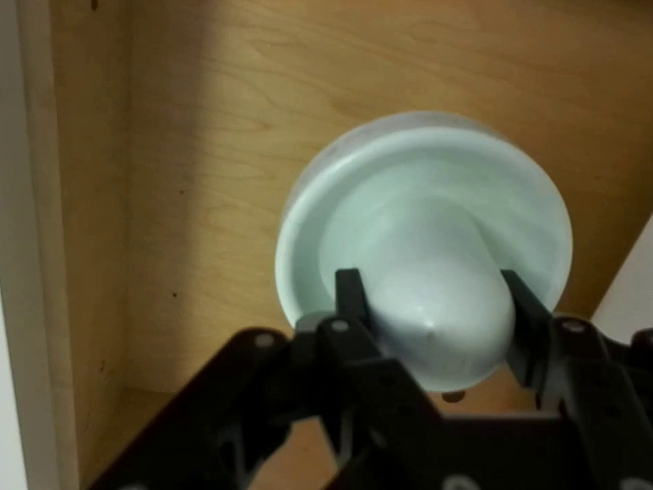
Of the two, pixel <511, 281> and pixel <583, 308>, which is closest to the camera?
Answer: Pixel <511, 281>
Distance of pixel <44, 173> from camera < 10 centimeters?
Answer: No
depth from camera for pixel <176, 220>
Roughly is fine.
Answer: 34 centimeters
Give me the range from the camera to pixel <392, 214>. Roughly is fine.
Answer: 16 centimeters
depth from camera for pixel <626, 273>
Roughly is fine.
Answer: 22 centimeters
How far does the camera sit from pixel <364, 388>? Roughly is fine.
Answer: 9 centimeters
